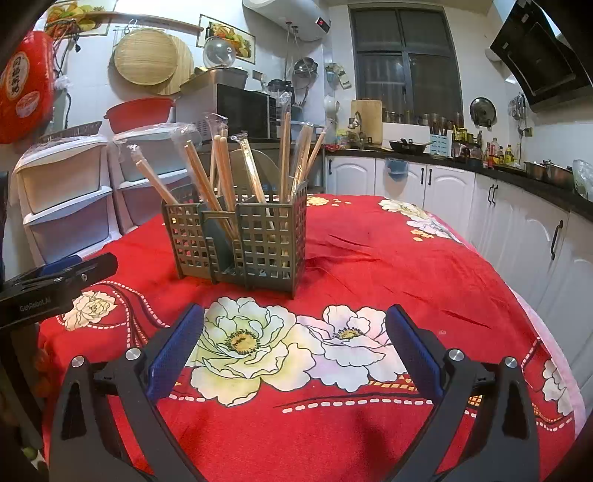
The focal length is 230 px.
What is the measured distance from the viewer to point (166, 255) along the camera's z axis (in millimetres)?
345

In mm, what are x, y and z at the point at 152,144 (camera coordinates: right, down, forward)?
(-482, -337, 608)

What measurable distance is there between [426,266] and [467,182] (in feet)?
5.176

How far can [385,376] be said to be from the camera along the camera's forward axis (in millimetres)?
145

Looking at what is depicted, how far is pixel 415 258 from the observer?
30.0cm

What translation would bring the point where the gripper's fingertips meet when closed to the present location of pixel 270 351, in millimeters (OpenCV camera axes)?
(-21, 56, 50)

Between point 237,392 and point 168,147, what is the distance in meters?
0.818

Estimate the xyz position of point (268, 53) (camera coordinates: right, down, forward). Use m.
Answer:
(-0.220, -1.591, 1.408)

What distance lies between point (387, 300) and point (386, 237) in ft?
0.587

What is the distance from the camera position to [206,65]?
99.0 cm

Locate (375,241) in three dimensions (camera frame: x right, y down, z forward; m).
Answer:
(0.136, -0.004, 0.365)

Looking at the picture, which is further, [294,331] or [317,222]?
[317,222]

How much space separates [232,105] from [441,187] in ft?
4.933

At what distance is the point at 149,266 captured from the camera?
0.310 metres

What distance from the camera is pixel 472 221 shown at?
4.288ft

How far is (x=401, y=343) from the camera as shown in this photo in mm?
87

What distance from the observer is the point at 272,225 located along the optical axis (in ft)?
0.757

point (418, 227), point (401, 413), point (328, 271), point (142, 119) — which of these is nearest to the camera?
point (401, 413)

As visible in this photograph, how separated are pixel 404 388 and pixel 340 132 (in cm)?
235.4

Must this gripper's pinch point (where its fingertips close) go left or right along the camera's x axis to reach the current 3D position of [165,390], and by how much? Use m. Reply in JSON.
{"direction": "left", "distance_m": 0.048}

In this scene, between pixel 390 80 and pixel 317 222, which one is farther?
pixel 390 80

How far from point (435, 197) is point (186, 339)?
1822 millimetres

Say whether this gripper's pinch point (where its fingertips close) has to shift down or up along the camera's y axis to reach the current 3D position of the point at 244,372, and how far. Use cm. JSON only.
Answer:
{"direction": "down", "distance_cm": 6.5}

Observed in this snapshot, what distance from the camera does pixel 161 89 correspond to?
802 mm

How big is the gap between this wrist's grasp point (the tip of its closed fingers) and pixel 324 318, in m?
0.101

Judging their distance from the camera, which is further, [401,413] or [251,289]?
[251,289]

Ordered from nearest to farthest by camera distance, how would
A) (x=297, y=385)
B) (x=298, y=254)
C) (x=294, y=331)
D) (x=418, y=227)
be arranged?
(x=297, y=385) → (x=294, y=331) → (x=298, y=254) → (x=418, y=227)
